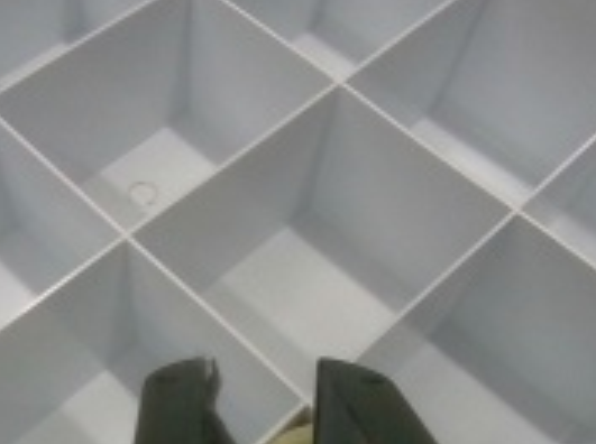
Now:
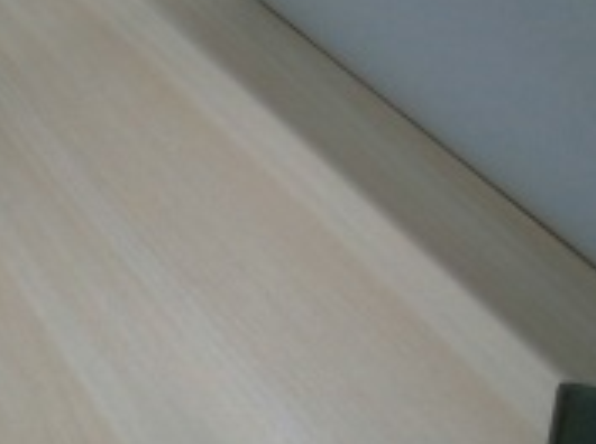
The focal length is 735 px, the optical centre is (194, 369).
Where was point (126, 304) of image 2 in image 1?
out of view
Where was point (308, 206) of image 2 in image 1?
out of view
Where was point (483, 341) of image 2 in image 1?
out of view
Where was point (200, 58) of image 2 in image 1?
out of view
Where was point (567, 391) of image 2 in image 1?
on the gripper
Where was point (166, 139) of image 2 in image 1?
out of view
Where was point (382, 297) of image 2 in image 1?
out of view
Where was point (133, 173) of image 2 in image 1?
out of view
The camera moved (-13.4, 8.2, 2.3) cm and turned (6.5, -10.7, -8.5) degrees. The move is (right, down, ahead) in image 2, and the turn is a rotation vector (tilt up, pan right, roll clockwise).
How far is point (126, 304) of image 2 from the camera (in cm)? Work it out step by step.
Same point in image 1: out of view, so can't triangulate
Depth ≈ 19.6 cm
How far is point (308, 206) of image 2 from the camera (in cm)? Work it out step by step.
Same point in image 1: out of view, so can't triangulate
Depth ≈ 21.0 cm
